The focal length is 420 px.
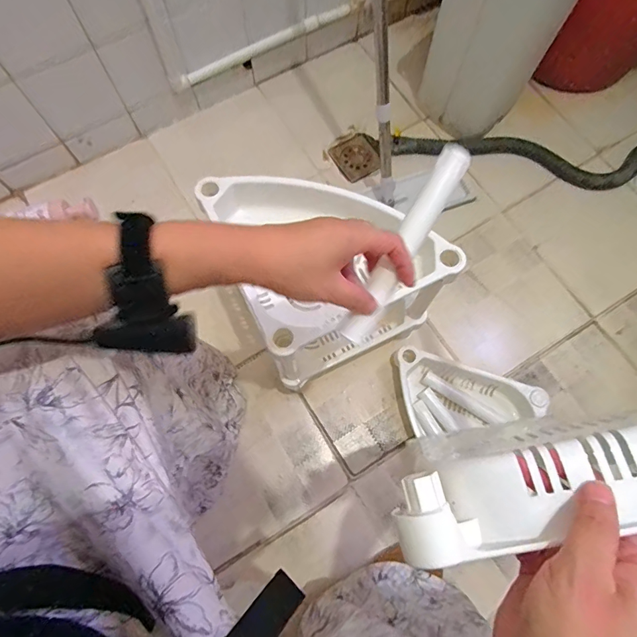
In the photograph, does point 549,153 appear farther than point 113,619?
Yes

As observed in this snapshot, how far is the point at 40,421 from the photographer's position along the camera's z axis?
13.28 inches

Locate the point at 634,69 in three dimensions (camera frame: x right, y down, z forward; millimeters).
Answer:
(845, -666, 1132)

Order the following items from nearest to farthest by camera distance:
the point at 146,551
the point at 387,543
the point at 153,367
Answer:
the point at 146,551
the point at 153,367
the point at 387,543

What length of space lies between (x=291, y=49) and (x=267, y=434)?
91.9 centimetres

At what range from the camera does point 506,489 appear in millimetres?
269

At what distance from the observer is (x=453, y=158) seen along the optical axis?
365 mm

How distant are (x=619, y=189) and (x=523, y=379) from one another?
1.835ft

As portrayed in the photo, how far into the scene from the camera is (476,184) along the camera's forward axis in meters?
0.99

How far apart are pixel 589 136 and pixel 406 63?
19.64 inches

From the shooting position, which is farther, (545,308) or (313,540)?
(545,308)

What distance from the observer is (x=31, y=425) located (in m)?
0.34

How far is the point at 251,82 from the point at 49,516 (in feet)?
3.44

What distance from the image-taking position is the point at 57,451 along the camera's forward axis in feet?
1.10

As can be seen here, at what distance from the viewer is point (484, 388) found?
2.720ft

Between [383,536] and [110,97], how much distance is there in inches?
41.49

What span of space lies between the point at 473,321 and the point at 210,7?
85.3 cm

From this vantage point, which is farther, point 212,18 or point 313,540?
point 212,18

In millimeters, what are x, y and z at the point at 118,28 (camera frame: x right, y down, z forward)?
(-383, -555, 810)

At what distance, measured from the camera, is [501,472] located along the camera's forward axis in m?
0.27

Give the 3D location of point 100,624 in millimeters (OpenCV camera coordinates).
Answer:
(-194, 271, 376)

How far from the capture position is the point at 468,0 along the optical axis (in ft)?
2.58

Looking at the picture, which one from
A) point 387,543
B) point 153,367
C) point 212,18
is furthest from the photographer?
point 212,18
